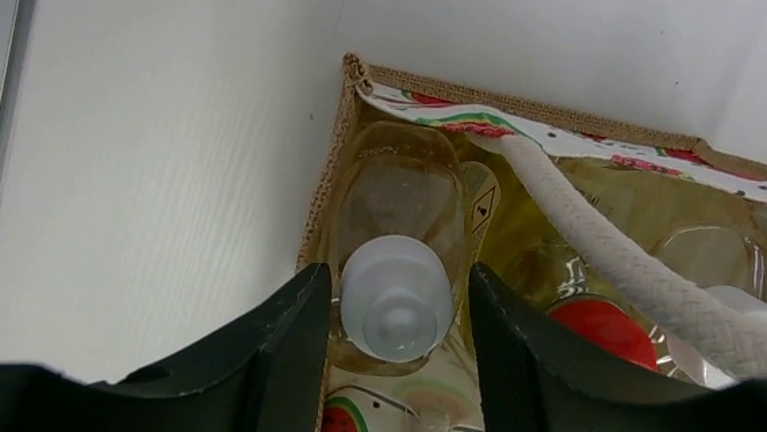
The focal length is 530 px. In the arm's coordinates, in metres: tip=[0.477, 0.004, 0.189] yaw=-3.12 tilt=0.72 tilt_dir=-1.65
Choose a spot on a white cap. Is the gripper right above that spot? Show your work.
White cap: at (395, 291)
Where the gripper would land: (395, 276)
Error right in the picture ~ -0.002 m
Error up in the picture ~ 0.001 m
Picture right, in the arm's axes = (cos(yaw), sin(yaw)) = (cos(-3.12), sin(-3.12)) = (-1.000, -0.022)
Picture up, in the arm's axes = (-sin(yaw), cos(yaw)) = (0.022, -1.000)
Move = error right * picture right + error up * picture up = -0.002 * (-1.000, -0.022) + 0.001 * (0.022, -1.000) = (0.002, -0.001) m
New position = tip + move = (0.477, 0.004) + (0.002, -0.001) = (0.479, 0.003) m
Distance to move = sqrt(0.002**2 + (-0.001)**2) = 0.002 m
Lined up (within 0.02 m)? 0.002 < 0.02, so yes
